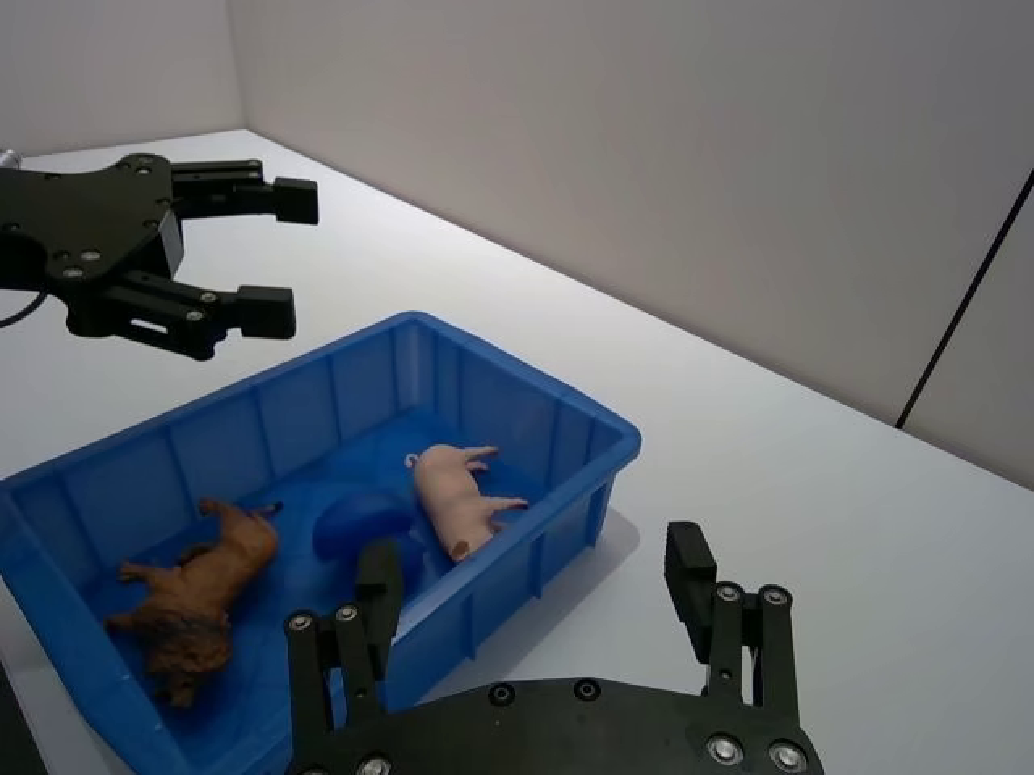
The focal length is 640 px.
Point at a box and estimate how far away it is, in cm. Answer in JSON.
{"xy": [550, 412], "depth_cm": 35.2}
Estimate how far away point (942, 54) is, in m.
0.37
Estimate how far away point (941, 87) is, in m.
0.38
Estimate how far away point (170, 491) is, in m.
0.32
